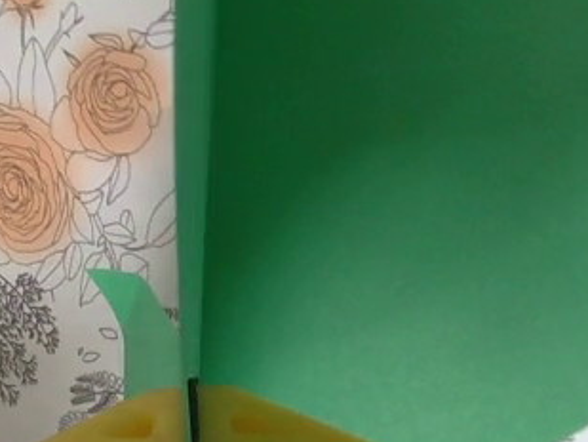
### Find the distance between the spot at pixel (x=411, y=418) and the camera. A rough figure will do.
Approximately 16 cm

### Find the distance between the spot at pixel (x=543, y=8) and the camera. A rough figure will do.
Approximately 13 cm

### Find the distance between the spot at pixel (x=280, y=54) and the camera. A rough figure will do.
Approximately 14 cm

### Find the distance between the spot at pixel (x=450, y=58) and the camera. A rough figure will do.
Approximately 13 cm

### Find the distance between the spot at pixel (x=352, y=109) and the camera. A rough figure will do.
Approximately 14 cm

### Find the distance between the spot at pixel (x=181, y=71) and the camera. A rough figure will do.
Approximately 16 cm

